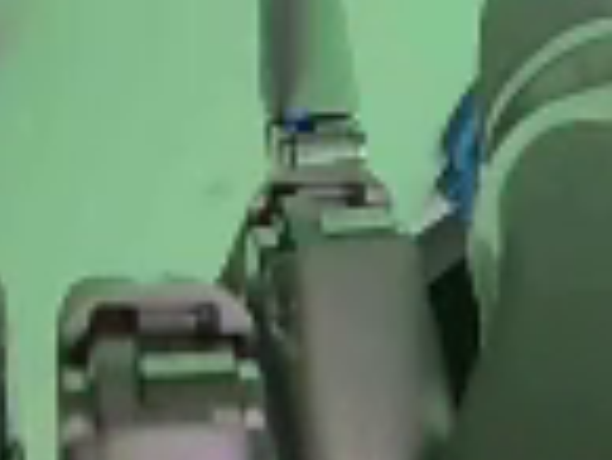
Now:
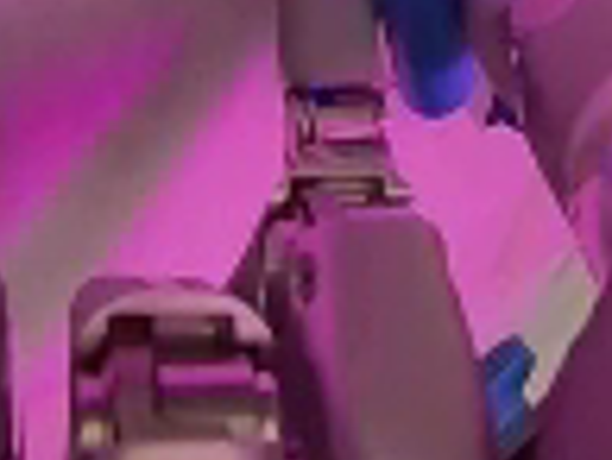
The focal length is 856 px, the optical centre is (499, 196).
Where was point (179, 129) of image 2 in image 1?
out of view
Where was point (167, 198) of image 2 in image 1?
out of view
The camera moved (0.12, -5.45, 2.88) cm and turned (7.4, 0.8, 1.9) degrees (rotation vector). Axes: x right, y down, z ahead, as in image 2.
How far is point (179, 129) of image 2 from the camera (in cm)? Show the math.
Same point in image 1: out of view, so can't triangulate
Depth by eye ≈ 13.7 cm
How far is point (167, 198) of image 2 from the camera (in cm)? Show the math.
Same point in image 1: out of view, so can't triangulate
Depth by eye ≈ 14.4 cm
